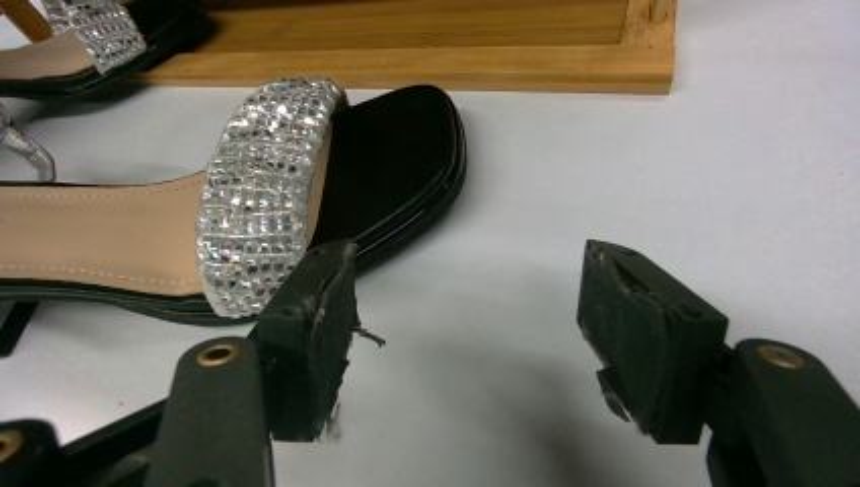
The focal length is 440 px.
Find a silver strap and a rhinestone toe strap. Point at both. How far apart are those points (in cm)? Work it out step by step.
Silver strap: at (25, 147), depth ~ 18.7 cm
Rhinestone toe strap: at (252, 218), depth ~ 12.3 cm
Difference across the image ~ 12.8 cm
Depth difference = 18.7 - 12.3 = 6.4 cm
Distance = sqrt(difference across the image**2 + depth difference**2) = sqrt(12.8**2 + 6.4**2) = 14.3 cm
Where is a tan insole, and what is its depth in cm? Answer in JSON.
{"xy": [106, 236], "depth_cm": 15.6}
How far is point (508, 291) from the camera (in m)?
0.140
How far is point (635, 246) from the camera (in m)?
0.139
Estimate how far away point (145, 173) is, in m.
0.226
